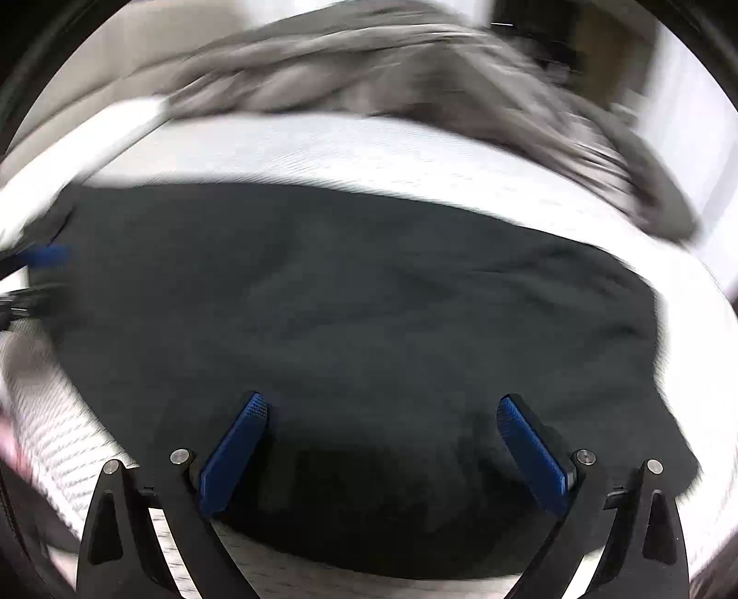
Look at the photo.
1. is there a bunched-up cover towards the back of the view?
yes, a greyish one
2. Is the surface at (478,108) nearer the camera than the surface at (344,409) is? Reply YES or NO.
NO.
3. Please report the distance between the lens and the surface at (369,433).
About 0.134 meters.
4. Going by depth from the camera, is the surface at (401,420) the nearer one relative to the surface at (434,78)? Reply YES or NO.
YES.
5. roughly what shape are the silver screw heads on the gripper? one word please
round
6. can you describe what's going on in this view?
a dark piece of fabric is spread out over a pale, textured surface that looks like a bed, with a crumpled grey-brown cover behind it. two black gripper fingers with blue pads reach in from the bottom, and part of what looks like another gripper shows at the left edge. the picture is a bit blurry.
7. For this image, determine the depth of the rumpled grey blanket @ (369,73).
About 0.471 meters.
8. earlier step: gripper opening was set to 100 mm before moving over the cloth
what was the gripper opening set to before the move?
it was set to 100 mm.
